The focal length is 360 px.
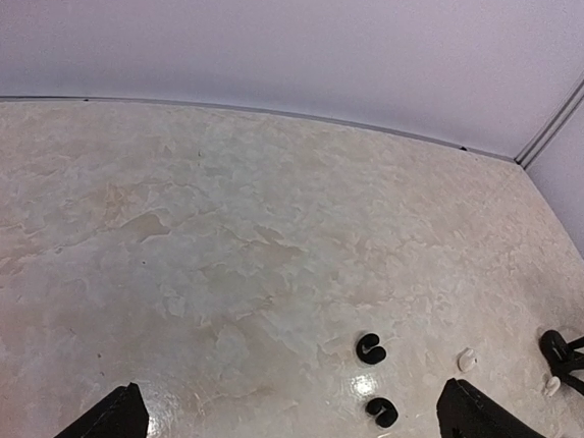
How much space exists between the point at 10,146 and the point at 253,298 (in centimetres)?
30.1

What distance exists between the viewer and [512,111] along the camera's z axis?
0.631 m

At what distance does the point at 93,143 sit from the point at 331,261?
0.902 feet

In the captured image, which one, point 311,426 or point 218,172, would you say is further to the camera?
point 218,172

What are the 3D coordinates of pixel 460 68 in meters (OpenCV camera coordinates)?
(0.281, -0.252, 0.522)

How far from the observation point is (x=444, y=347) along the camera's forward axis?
0.316 m

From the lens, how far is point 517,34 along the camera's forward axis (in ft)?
1.570

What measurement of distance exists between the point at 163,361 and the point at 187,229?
12.0cm

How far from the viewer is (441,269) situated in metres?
0.388

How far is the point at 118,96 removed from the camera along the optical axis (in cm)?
42.1

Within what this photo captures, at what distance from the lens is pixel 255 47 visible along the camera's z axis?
1.402 ft

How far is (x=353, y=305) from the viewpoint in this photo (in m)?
0.315

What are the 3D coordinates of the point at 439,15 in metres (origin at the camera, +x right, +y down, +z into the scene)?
(0.215, -0.296, 0.437)

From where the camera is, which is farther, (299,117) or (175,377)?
(299,117)

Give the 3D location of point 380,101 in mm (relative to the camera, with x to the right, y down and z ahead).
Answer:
(143, -190, 549)

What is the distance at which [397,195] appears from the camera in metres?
0.449

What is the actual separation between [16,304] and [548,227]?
2.621 ft

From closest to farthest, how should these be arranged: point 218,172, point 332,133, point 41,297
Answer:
1. point 41,297
2. point 218,172
3. point 332,133

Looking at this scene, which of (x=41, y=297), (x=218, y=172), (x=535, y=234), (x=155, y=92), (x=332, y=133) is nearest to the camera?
(x=41, y=297)

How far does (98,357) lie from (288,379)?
0.458 ft

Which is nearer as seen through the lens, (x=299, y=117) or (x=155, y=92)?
(x=155, y=92)

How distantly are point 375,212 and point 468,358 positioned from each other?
193mm

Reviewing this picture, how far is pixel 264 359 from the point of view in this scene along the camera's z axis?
0.835 feet
